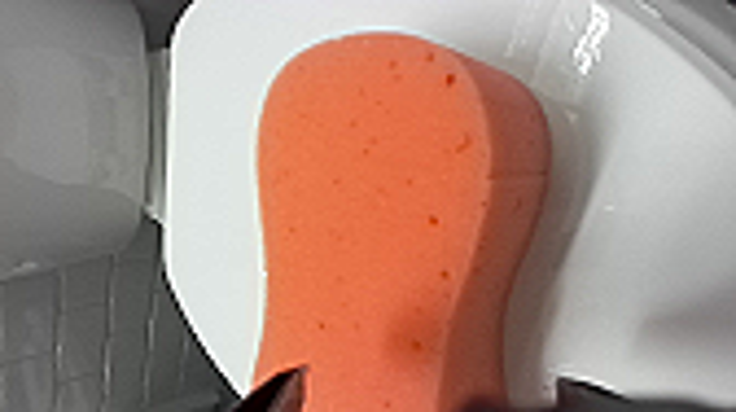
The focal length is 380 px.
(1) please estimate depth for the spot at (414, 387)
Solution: Approx. 131 millimetres.
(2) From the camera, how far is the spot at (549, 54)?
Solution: Approx. 151 millimetres.
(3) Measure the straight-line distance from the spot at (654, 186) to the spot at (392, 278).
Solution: Approx. 97 millimetres.
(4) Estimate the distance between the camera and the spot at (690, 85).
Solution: Approx. 124 millimetres.
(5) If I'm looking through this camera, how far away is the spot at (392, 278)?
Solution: Approx. 133 millimetres.
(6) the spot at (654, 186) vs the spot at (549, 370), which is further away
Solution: The spot at (549, 370).
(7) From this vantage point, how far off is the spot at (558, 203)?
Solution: Approx. 151 millimetres.
